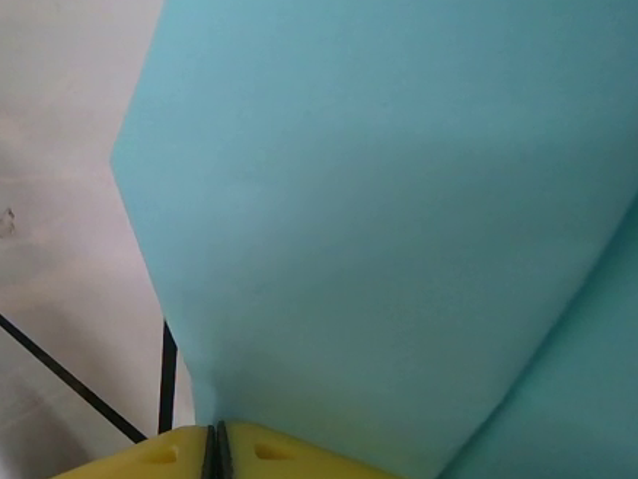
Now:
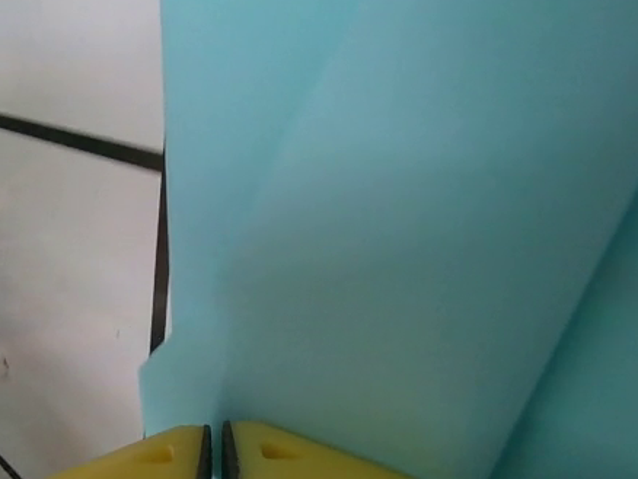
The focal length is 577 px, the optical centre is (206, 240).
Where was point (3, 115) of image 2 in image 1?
out of view
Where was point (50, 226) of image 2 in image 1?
[53, 26]
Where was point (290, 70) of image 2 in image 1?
out of view
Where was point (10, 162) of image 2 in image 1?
out of view
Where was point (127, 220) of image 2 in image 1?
out of view
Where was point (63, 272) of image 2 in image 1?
[69, 79]
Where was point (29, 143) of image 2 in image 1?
out of view
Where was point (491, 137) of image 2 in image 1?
out of view
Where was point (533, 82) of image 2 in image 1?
out of view
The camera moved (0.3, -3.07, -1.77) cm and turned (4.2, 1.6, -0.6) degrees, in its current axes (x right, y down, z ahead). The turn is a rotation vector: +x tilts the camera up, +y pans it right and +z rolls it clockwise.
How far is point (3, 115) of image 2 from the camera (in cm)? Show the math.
In image 1: out of view, so can't triangulate
Depth ≈ 14.0 cm
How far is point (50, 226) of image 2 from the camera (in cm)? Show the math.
In image 1: (53, 26)
Lens distortion: small
Without the rotation = (53, 26) rotated by (-4.2, -1.6, 0.6) degrees = (42, 70)
Shift in y = 70 - 226 = -156 px
Pixels from centre = 70 - 240 = -170 px
Depth = (focal length × move down - pixels from centre × move ahead) / shift = (577 × (-3.07) - (-170) × (-1.77)) / (-156) = (-1771.39 - 300.9) / (-156) = -2072.29 / (-156) = 13.3 cm
